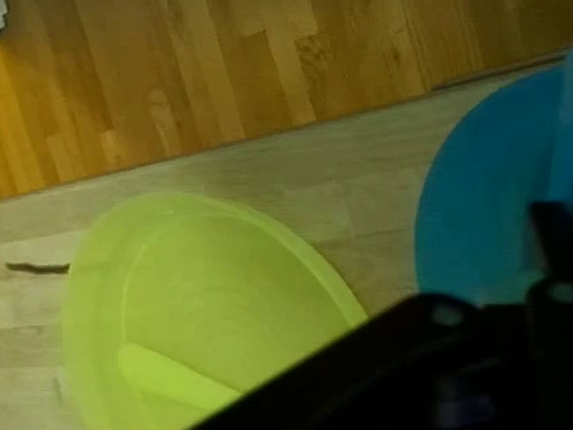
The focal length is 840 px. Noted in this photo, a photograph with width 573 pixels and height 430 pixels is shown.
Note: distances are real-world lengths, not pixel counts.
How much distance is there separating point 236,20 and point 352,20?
10.03 inches

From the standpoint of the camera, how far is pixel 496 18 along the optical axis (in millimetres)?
1206

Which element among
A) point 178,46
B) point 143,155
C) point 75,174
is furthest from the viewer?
point 75,174

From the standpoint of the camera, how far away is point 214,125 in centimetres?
163.1

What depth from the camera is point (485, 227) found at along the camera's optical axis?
243 millimetres

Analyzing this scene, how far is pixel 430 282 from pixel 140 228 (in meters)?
0.178

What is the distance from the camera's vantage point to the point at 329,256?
33.7cm

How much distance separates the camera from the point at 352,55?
1.387 meters

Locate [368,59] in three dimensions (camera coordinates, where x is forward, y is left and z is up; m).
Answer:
(1.368, -0.135, 0.256)

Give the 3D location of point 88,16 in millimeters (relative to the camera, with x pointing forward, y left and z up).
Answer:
(1777, 397, 406)

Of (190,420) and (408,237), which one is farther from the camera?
(190,420)

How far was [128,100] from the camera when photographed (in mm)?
1763

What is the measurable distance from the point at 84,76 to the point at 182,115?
0.934 feet

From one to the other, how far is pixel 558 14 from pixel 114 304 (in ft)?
3.007

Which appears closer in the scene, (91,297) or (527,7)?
(91,297)

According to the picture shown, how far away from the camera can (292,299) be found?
352 mm

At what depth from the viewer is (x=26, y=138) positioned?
6.585ft

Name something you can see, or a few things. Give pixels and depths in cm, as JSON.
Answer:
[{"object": "utensil", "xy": [572, 126], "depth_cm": 17.8}]
